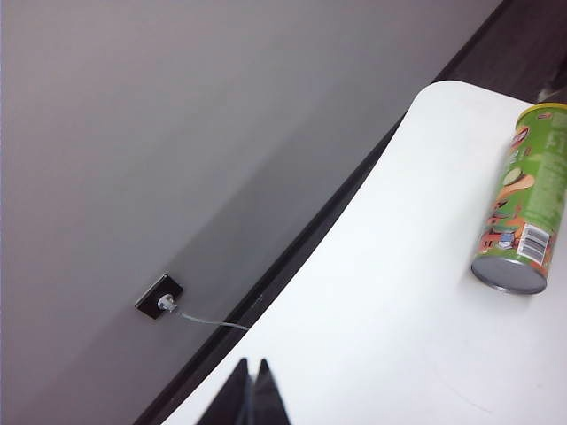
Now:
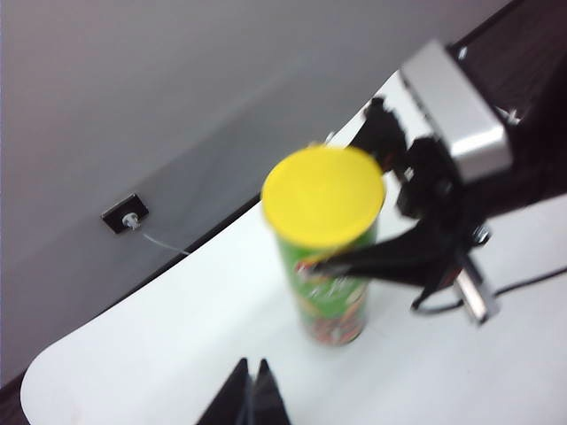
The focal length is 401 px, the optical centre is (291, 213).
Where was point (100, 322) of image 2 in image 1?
out of view
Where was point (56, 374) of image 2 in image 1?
out of view
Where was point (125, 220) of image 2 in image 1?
[160, 304]
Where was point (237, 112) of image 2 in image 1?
[254, 169]
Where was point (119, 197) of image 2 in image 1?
[150, 281]
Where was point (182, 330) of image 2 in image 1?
out of view
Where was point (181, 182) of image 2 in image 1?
[210, 252]
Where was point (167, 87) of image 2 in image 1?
[180, 161]
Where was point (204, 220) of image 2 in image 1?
[240, 285]
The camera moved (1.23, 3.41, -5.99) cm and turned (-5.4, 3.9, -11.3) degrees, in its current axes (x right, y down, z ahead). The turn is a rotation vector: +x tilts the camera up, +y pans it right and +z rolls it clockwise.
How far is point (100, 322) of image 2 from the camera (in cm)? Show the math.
Match in image 1: out of view, so can't triangulate
Estimated depth ≈ 48.4 cm
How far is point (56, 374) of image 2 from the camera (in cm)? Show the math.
Match in image 1: out of view, so can't triangulate
Estimated depth ≈ 45.7 cm
